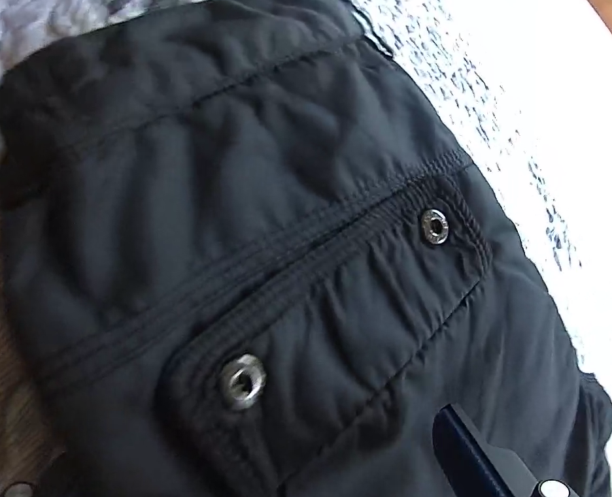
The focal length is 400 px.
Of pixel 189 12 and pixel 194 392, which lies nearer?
pixel 194 392

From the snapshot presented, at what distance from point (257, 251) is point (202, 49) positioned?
0.269 feet

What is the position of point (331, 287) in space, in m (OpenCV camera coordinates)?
(0.009, 0.014, 0.147)

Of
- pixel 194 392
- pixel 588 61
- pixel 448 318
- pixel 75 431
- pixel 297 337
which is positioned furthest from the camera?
pixel 588 61

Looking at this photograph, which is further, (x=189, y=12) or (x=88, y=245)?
(x=189, y=12)

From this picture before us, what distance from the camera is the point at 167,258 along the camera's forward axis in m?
0.115

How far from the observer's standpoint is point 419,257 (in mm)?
172

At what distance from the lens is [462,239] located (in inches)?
7.38

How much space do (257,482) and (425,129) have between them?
0.599ft

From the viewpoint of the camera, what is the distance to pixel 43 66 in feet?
0.330

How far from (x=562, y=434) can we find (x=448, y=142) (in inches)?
8.79

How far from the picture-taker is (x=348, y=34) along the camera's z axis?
7.61 inches

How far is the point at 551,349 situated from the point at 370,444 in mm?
167

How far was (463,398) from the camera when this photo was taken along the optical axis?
0.572 feet

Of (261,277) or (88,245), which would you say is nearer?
(88,245)

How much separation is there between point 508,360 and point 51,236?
0.715 ft

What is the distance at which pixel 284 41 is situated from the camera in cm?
16.2

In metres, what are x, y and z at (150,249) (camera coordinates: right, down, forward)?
(-0.045, 0.000, 0.111)

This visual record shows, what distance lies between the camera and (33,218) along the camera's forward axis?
0.091 m

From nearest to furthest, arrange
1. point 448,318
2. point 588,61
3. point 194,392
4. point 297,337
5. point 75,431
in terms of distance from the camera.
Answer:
point 75,431 < point 194,392 < point 297,337 < point 448,318 < point 588,61

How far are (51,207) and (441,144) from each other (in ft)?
0.605

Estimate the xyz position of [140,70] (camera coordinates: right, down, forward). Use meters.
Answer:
(-0.054, -0.062, 0.118)

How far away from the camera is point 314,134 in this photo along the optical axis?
159mm
